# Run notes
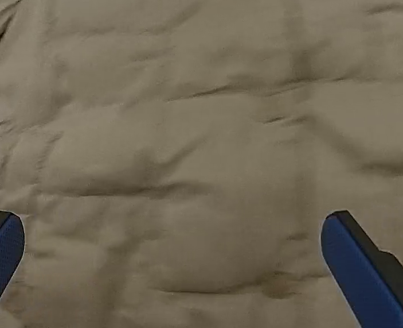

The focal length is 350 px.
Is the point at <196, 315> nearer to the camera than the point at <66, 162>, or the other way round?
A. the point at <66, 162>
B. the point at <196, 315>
B.
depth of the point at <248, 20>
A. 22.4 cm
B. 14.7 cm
A.
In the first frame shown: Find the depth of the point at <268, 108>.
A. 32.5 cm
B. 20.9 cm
B.
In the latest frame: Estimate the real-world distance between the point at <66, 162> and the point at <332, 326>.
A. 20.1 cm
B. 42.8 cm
A.
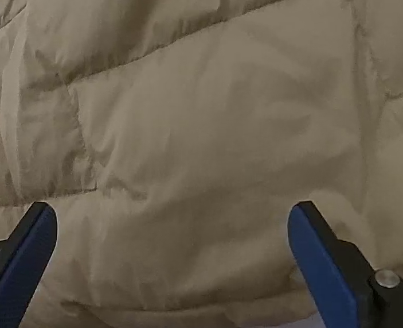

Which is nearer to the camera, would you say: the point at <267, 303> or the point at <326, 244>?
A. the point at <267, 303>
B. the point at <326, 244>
B.
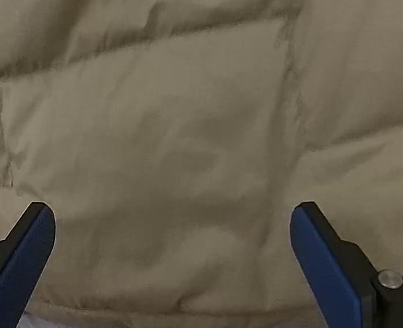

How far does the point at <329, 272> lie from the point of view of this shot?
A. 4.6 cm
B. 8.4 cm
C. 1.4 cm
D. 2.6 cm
B.
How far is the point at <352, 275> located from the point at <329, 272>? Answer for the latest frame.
0.8 cm
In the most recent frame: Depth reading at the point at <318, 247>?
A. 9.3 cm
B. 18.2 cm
A.
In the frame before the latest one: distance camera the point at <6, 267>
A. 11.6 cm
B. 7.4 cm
B.
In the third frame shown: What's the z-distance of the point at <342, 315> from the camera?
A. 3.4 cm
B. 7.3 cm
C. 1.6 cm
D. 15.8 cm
B.
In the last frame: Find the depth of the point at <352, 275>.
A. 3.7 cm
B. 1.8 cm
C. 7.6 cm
C.
